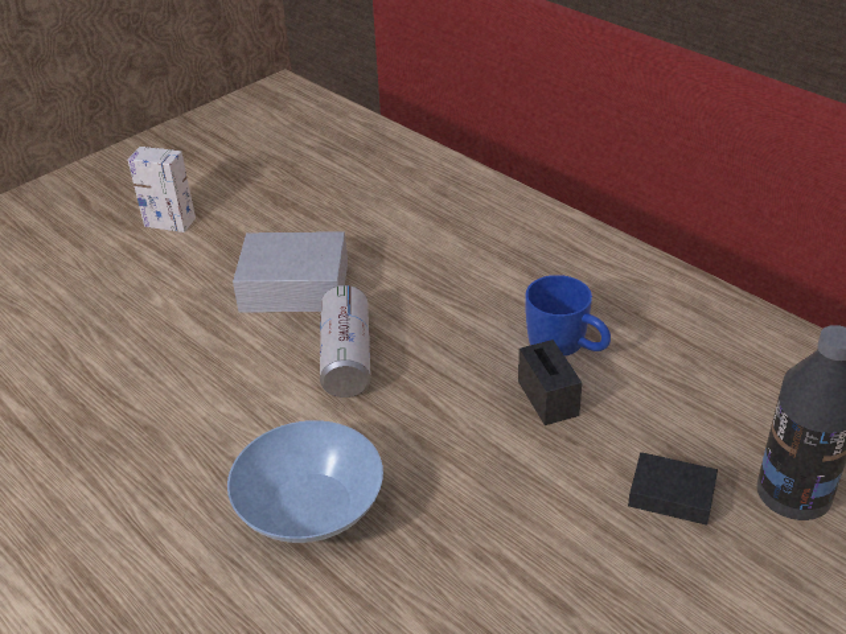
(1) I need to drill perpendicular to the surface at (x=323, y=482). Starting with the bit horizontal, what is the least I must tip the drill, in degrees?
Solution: 89°.
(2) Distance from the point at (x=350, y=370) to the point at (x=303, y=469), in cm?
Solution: 12 cm.
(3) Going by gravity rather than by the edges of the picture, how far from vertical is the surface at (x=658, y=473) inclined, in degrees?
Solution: 90°.
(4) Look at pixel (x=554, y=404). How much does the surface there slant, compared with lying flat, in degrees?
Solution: 90°.
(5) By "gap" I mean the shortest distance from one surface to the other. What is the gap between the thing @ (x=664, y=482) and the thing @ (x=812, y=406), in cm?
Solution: 4 cm.
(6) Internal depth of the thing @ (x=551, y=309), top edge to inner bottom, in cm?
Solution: 5 cm.
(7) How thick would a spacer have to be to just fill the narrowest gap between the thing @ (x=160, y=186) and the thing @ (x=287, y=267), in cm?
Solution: 12 cm.
